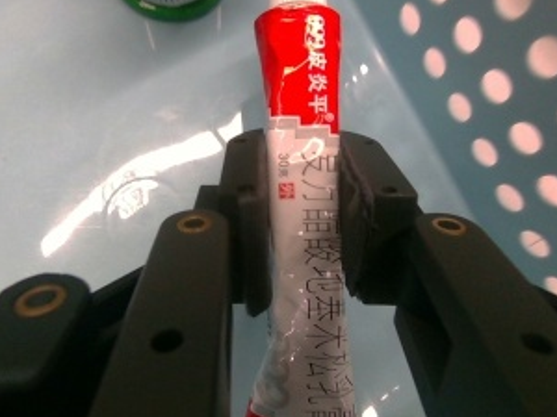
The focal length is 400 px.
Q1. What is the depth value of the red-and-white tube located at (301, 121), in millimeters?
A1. 86 mm

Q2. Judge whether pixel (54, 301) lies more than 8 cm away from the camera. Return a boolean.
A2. false

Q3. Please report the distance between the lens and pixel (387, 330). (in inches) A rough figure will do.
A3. 5 in

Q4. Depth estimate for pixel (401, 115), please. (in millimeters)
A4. 137 mm

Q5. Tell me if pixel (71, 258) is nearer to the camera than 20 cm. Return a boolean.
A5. true

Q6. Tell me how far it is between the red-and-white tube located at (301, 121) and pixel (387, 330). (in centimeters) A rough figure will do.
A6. 8 cm

